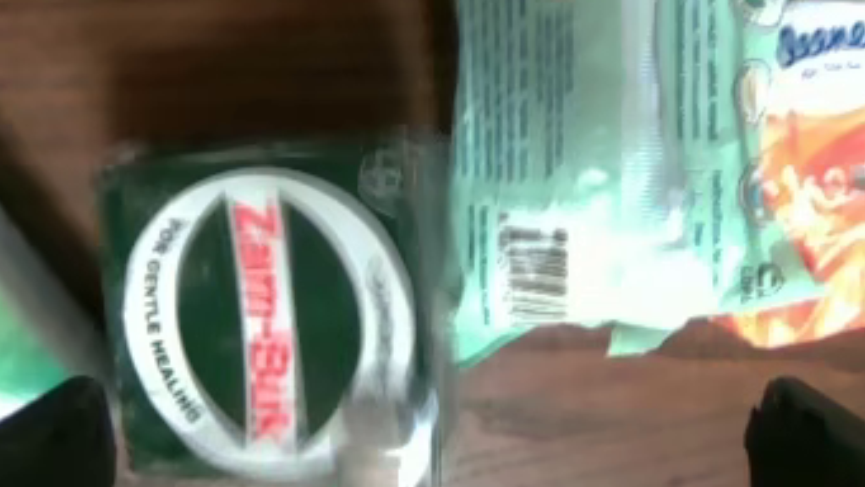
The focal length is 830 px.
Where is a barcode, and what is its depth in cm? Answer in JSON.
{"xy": [533, 249], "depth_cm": 15.7}
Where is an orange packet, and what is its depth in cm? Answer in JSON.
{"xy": [851, 168], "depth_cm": 17.1}
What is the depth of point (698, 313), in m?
0.158
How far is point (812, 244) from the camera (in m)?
0.170
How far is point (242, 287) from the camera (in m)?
0.155
